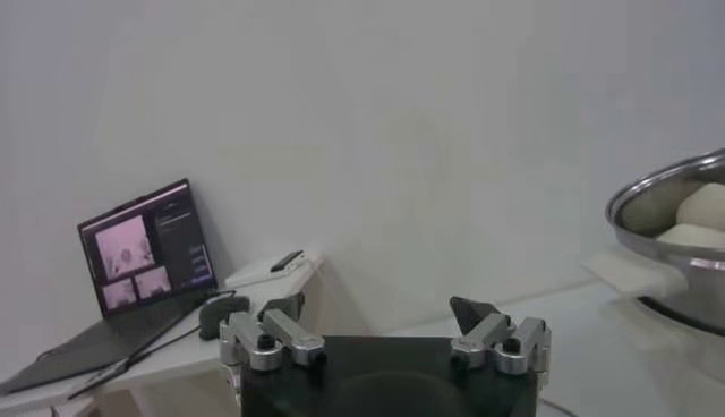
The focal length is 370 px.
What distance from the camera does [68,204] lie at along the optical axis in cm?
93.1

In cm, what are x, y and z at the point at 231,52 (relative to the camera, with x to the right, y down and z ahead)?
(-26.6, -31.6, 74.4)

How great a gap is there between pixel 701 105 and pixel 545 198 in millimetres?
263

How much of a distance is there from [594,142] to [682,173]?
197 mm

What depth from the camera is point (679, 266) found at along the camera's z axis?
298mm

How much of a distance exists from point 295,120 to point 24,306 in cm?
99.1

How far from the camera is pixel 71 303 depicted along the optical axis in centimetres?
99.7

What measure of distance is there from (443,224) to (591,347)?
0.305 meters

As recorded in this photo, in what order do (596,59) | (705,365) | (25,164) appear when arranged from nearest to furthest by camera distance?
(705,365), (596,59), (25,164)

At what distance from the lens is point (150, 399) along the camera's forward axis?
3.291ft

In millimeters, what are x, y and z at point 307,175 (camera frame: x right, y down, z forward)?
(-115, -71, 759)

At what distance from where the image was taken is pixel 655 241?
31.2 centimetres

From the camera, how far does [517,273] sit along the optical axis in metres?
0.699

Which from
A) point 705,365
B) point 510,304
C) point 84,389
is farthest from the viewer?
point 510,304

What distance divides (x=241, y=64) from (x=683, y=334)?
0.782 metres

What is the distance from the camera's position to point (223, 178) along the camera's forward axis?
80.8 centimetres

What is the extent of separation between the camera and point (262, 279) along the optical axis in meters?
0.734

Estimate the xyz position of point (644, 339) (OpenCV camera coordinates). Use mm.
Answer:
(254, 117, 335)

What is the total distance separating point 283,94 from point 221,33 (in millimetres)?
178

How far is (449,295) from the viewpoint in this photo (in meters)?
0.740

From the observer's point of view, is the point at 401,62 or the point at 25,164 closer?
the point at 401,62

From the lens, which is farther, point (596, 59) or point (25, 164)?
point (25, 164)
